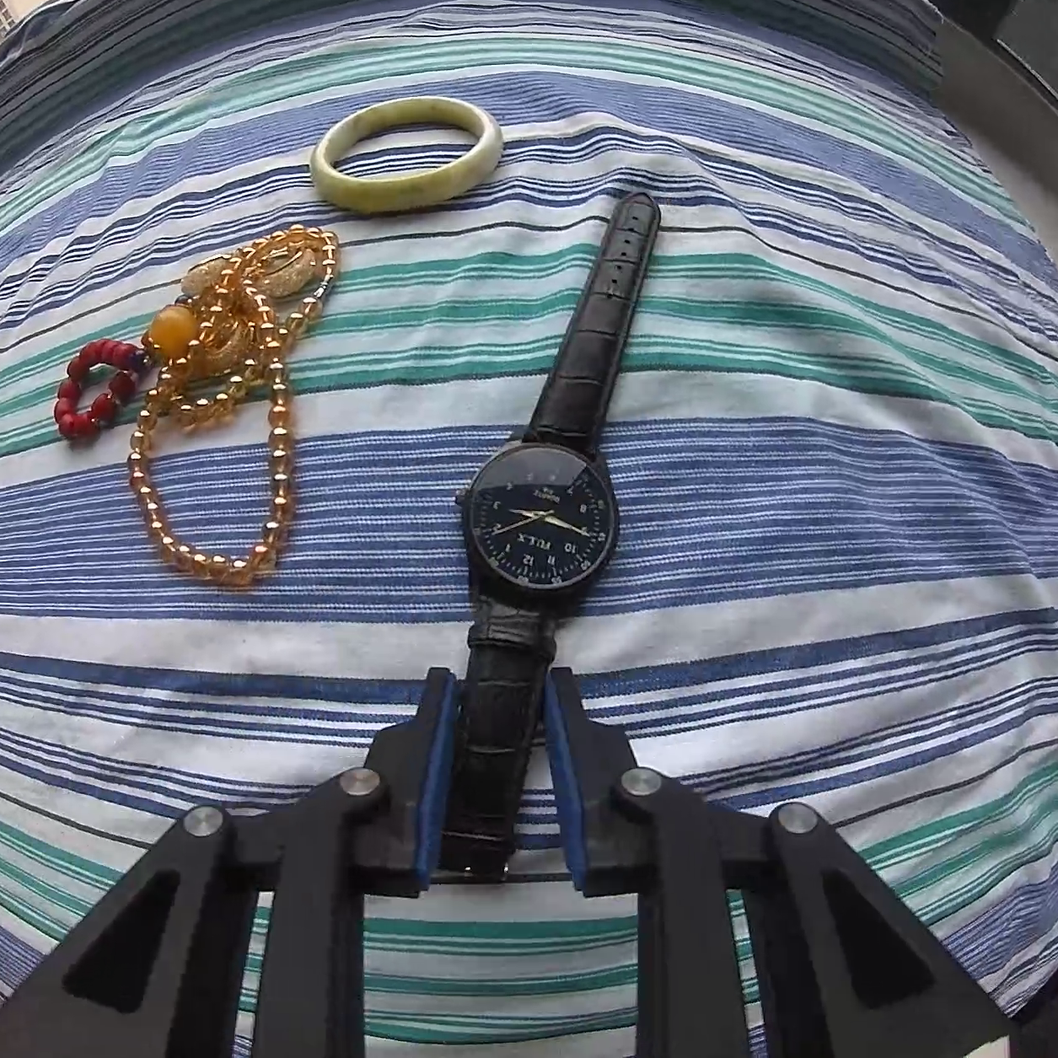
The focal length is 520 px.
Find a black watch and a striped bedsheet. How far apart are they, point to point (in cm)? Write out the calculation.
Black watch: pixel (539, 507), depth: about 11.9 cm
Striped bedsheet: pixel (877, 595), depth: about 12.5 cm
Offset across the image: about 10.6 cm
Depth offset = 12.5 - 11.9 = 0.6 cm
Distance = sqrt(offset across the image^2 + depth offset^2) = sqrt(10.6^2 + 0.6^2) = 10.6 cm
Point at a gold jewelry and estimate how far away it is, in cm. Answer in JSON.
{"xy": [240, 348], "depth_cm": 14.0}
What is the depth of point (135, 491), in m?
0.129
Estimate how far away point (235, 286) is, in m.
0.138
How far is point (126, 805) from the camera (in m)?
0.115
